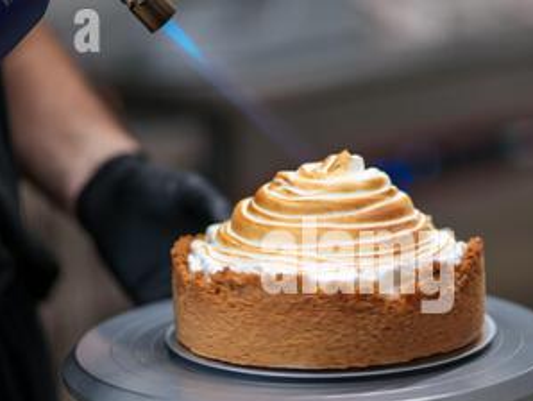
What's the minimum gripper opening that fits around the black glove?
approx. 9.5 cm
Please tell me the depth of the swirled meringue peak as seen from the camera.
approx. 120.3 cm
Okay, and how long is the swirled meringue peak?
approx. 16.7 cm
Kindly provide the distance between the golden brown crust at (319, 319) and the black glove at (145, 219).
approx. 39.4 cm
